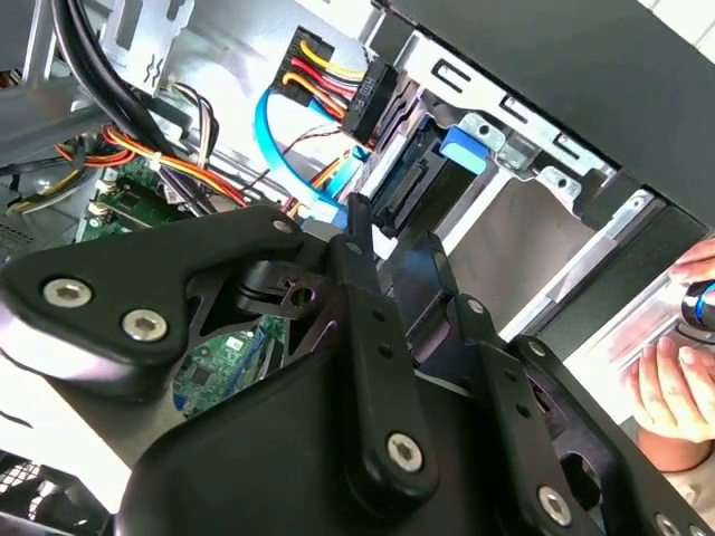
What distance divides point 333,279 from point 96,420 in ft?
0.18

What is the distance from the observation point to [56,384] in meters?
0.06

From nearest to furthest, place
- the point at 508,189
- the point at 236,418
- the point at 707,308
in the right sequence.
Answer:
the point at 236,418 → the point at 508,189 → the point at 707,308

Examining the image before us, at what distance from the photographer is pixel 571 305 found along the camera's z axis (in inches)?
6.56

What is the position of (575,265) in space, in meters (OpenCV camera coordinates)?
(0.082, 0.000, 0.165)

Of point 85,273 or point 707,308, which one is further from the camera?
point 707,308

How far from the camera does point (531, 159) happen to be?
0.514 feet

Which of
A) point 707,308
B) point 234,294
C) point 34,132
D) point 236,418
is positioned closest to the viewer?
point 236,418

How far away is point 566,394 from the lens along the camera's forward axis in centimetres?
10.6

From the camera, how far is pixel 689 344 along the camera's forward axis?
37.8 cm

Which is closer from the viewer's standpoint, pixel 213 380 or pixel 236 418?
pixel 236 418

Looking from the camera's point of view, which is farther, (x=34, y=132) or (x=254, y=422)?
(x=34, y=132)

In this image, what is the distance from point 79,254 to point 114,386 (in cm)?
2.4

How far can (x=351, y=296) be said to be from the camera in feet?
0.30

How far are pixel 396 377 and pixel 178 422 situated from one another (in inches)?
1.42

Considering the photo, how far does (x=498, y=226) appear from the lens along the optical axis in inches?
11.07

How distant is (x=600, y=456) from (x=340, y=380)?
0.193 ft

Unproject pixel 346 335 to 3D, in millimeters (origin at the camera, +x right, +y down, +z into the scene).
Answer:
(-2, 13, 84)

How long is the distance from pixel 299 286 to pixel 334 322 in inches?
0.76

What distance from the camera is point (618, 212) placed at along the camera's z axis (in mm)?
154

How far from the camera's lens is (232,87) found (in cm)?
29.7

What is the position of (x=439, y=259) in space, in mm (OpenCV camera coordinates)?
(27, -2, 143)

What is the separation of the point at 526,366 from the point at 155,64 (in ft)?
0.78
